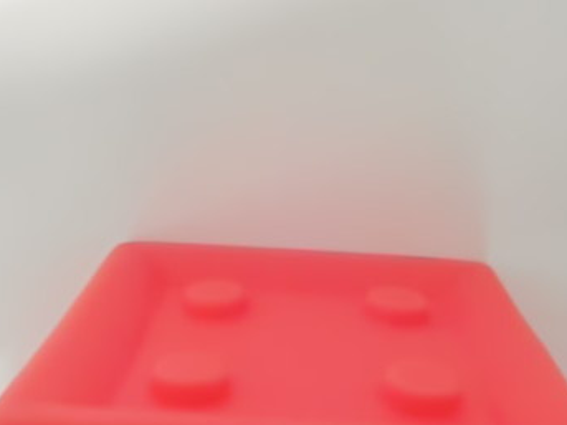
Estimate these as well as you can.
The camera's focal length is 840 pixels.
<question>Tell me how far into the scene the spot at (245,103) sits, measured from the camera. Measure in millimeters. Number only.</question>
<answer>116</answer>
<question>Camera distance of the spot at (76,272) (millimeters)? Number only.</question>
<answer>124</answer>
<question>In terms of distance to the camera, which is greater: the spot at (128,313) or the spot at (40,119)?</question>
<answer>spot at (40,119)</answer>
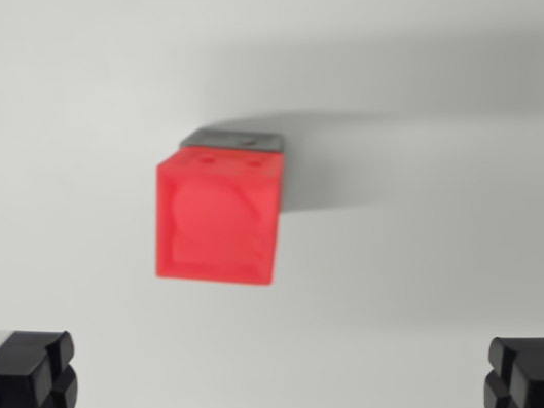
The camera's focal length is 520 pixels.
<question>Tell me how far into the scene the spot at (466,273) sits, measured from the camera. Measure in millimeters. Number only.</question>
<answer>349</answer>
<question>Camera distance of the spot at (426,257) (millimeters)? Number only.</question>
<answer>347</answer>
